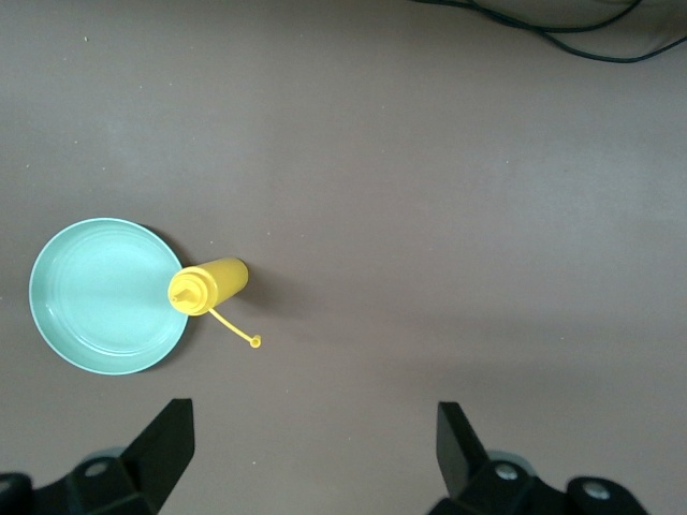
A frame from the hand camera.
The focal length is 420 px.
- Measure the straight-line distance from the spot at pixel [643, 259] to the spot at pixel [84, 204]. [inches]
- The distance is about 28.7 inches.
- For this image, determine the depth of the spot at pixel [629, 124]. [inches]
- Maybe 20.7 inches.
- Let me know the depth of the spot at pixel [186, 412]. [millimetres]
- The spot at pixel [186, 412] sits about 144 millimetres away.
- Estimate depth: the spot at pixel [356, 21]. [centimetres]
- About 51.0 centimetres from the camera.
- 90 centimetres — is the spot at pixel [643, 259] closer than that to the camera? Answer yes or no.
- yes
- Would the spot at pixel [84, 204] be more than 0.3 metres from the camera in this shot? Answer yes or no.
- yes
